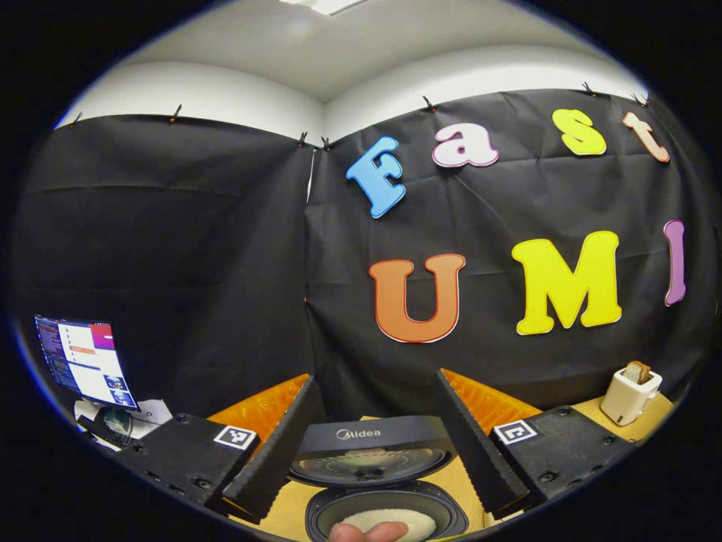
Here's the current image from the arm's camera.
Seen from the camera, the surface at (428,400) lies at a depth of 638 mm.
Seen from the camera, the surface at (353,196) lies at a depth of 865 mm.
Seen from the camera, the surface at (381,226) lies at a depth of 791 mm.
